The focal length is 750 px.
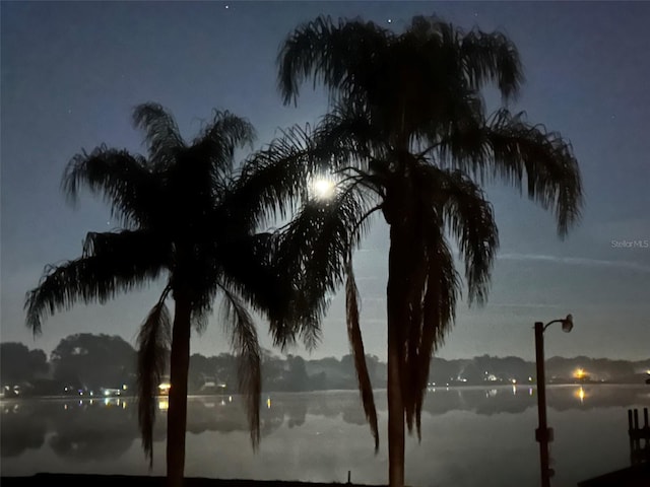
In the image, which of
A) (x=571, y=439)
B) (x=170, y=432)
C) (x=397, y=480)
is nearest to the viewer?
(x=397, y=480)

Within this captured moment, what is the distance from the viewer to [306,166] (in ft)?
37.8

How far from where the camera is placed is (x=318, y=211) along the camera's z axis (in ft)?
36.3

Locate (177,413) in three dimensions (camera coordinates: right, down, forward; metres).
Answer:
(-2.49, 2.86, 12.56)

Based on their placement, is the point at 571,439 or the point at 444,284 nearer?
the point at 444,284

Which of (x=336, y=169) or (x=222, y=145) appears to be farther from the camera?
(x=222, y=145)

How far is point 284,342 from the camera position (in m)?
12.2

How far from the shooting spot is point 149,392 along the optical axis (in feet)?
42.3

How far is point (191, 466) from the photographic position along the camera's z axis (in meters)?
51.8

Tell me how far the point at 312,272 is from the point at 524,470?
46539 millimetres

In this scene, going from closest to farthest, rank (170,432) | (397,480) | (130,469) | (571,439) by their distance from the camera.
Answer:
1. (397,480)
2. (170,432)
3. (130,469)
4. (571,439)

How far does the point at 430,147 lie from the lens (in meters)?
11.5

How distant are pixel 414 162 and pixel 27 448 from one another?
58.8 meters

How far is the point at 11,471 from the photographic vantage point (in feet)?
80.7

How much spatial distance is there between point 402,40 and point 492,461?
5198cm

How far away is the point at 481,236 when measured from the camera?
1078 cm

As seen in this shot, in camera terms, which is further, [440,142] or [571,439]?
[571,439]

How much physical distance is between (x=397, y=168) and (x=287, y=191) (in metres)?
1.76

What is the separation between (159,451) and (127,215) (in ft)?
165

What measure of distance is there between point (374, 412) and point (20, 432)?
63060mm

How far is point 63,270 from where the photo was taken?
42.4 ft

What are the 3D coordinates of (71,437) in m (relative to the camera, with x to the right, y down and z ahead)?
(-26.98, 20.71, 79.50)

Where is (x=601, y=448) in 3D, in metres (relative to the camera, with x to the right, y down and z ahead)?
(22.68, 16.86, 61.19)
